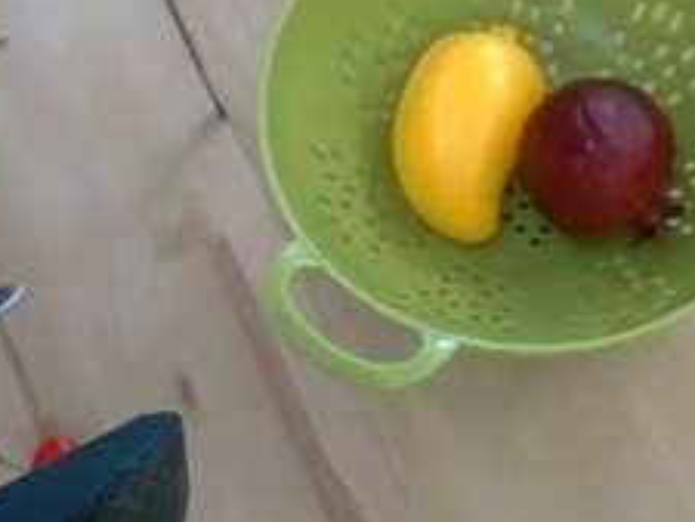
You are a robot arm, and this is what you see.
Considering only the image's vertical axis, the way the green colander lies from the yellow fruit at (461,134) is up.
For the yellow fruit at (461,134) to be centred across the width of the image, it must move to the left.
